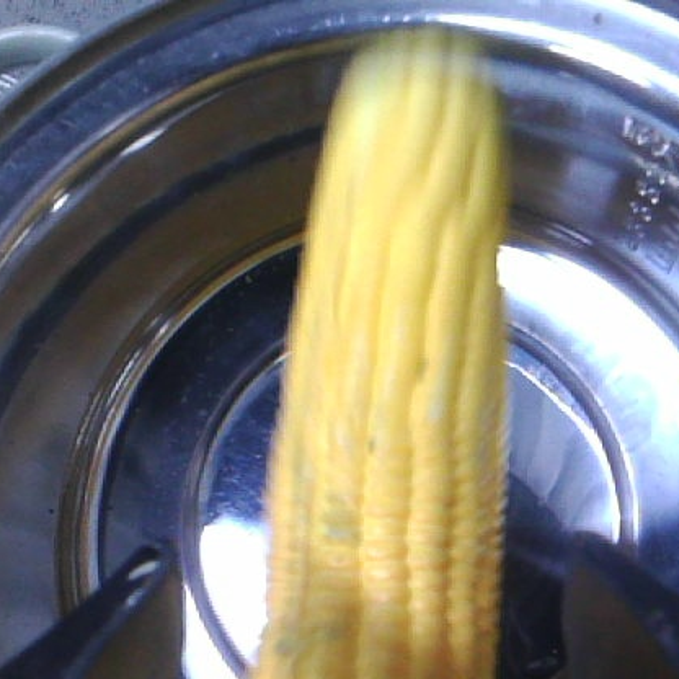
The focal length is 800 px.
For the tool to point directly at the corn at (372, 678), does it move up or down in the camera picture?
down
